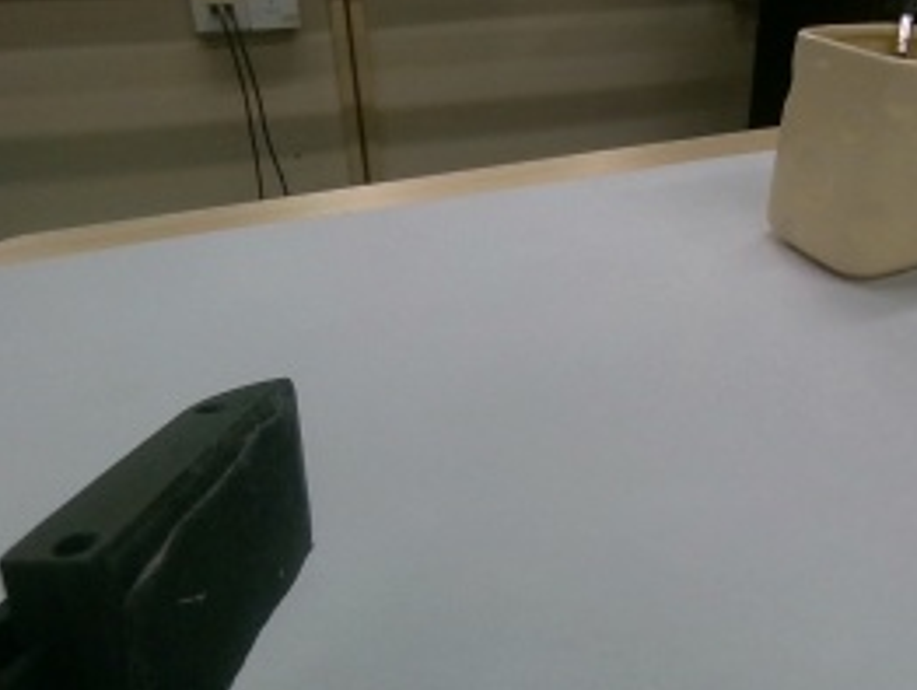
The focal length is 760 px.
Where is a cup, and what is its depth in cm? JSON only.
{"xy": [887, 152], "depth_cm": 34.6}
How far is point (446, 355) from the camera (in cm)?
32.1
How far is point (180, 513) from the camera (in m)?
0.068
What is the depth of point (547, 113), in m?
1.695
